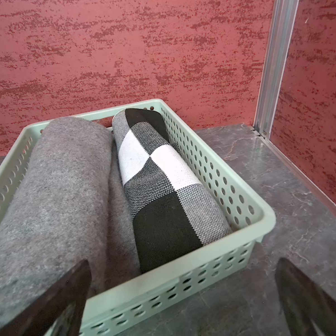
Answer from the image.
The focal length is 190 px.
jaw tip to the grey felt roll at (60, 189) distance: 17.0 cm
